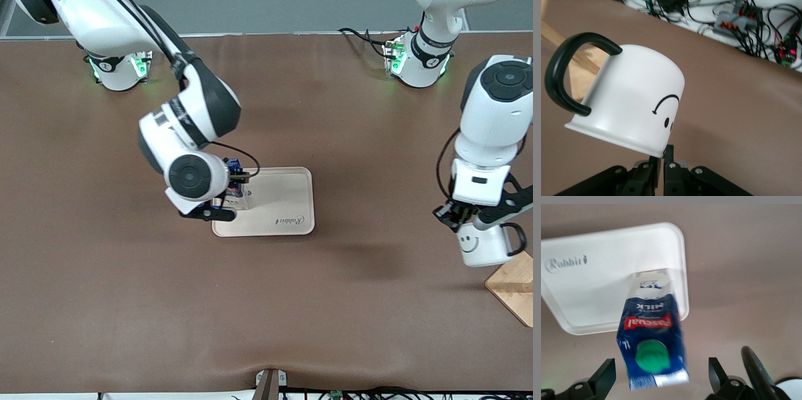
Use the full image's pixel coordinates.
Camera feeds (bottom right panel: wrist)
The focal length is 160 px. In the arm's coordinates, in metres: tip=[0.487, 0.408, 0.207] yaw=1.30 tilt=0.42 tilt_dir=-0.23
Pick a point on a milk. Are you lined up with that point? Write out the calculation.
Milk: at (652, 340)
Going straight down, the gripper lands at: (661, 360)
Offset right in the image ≈ -0.009 m
Offset up in the image ≈ 0.018 m
Image right, in the arm's axes = (cos(yaw), sin(yaw)) = (cos(1.30), sin(1.30)) = (0.267, 0.964)
Image up, in the arm's axes = (-sin(yaw), cos(yaw)) = (-0.964, 0.267)
Move = offset right × image right + offset up × image up = -0.009 × (0.267, 0.964) + 0.018 × (-0.964, 0.267) = (-0.020, -0.004) m
New position = tip + move = (0.487, 0.408) + (-0.020, -0.004) = (0.467, 0.404) m
Length of the move = √((-0.020)² + (-0.004)²) = 0.02040 m
Lined up (within 0.02 m)? 0.02040 ≥ 0.02, so no
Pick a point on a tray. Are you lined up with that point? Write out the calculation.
Tray: at (594, 293)
Going straight down, the gripper lands at: (661, 360)
Offset right in the image ≈ -0.156 m
Offset up in the image ≈ -0.026 m (measured in the arm's xy plane; from this camera angle, the point appears above the landing spot)
Image right, in the arm's axes = (cos(yaw), sin(yaw)) = (cos(1.30), sin(1.30)) = (0.267, 0.964)
Image up, in the arm's axes = (-sin(yaw), cos(yaw)) = (-0.964, 0.267)
Move = offset right × image right + offset up × image up = -0.156 × (0.267, 0.964) + (-0.026) × (-0.964, 0.267) = (-0.017, -0.157) m
New position = tip + move = (0.487, 0.408) + (-0.017, -0.157) = (0.470, 0.251) m
Length of the move = √((-0.017)² + (-0.157)²) = 0.158 m
Lined up (within 0.02 m)? 0.158 ≥ 0.02, so no
